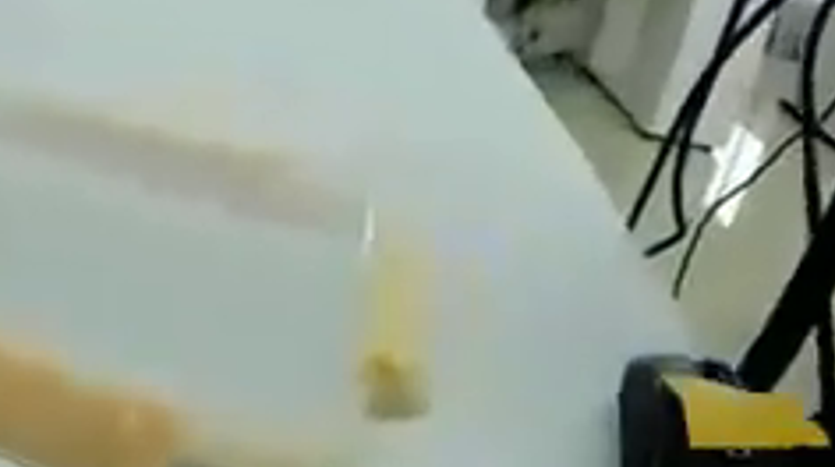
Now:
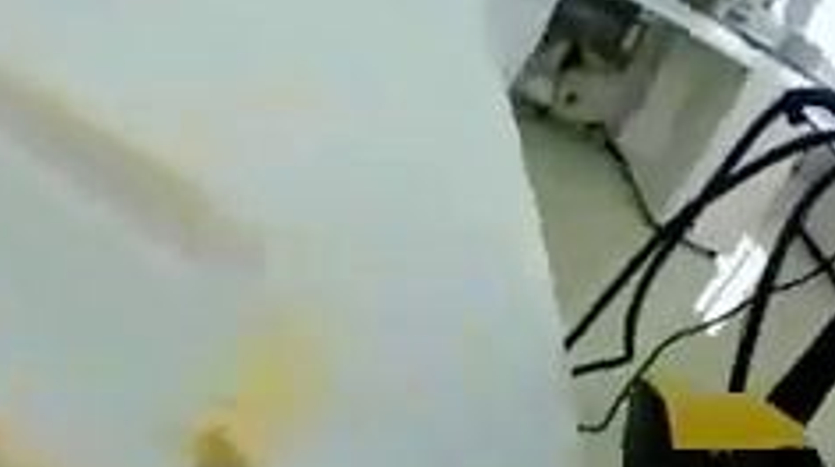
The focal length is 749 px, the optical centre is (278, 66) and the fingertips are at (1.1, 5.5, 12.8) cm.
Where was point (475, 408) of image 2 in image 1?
[578, 295]
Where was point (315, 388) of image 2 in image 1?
[440, 309]
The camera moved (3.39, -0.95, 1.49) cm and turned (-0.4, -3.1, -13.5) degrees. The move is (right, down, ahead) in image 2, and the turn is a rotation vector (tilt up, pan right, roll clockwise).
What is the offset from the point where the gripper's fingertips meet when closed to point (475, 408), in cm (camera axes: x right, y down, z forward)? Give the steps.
In image 1: (578, 295)
Lens distortion: significant, but it mostly cancels in the depth
With the camera's turn undone = (578, 295) rotated by (0.4, 3.1, 13.5) degrees = (562, 364)
Parallax in x = 562 - 475 = 87 px
Pixels from centre = 562 - 278 = 284 px
Depth = (focal length · move right - pixels from centre · move ahead) / parallax = (749 · 3.39 - 284 · 1.49) / 87 = (2539.11 - 423.16) / 87 = 2115.95 / 87 = 24.3 cm
Right of the camera ≈ 7.1 cm
Down from the camera ≈ 12.3 cm
From the fingertips = (right, down, depth) - fingertips = (7.1, 12.3, 24.3) - (1.1, 5.5, 12.8) = (6.0, 6.8, 11.5) cm
Between the fingers? no
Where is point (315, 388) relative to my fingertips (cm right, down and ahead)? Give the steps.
In image 1: (440, 309)
Lens distortion: significant, but it mostly cancels in the depth
With the camera's turn undone = (440, 309) rotated by (0.4, 3.1, 13.5) degrees = (421, 342)
Parallax in x = 421 - 315 = 106 px
Pixels from centre = 421 - 278 = 143 px
Depth = (focal length · move right - pixels from centre · move ahead) / parallax = (749 · 3.39 - 143 · 1.49) / 106 = (2539.11 - 213.07) / 106 = 2326.04 / 106 = 21.9 cm
Right of the camera ≈ 1.2 cm
Down from the camera ≈ 10.1 cm
From the fingertips = (right, down, depth) - fingertips = (1.2, 10.1, 21.9) - (1.1, 5.5, 12.8) = (0.1, 4.6, 9.1) cm
Between the fingers? no
